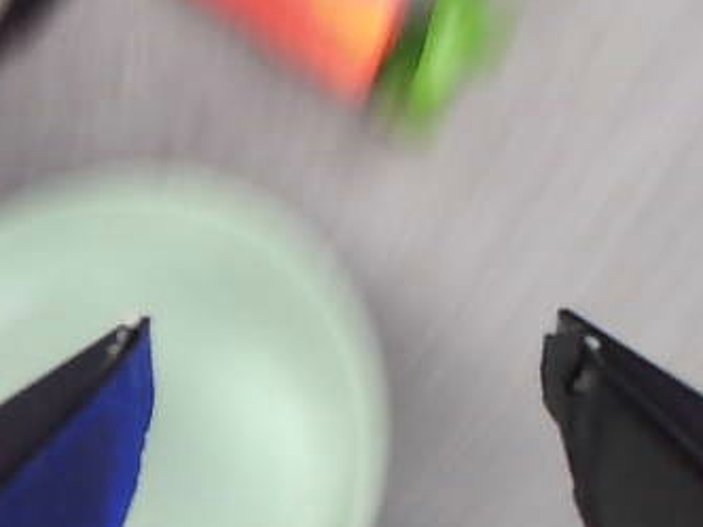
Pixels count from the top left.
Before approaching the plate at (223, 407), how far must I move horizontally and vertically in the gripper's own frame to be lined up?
0.048 metres left, 0.142 metres down.
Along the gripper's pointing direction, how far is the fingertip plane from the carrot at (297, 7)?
0.299 metres.
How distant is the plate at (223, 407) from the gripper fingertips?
0.238 metres.
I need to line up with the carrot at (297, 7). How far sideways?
0.024 metres left.
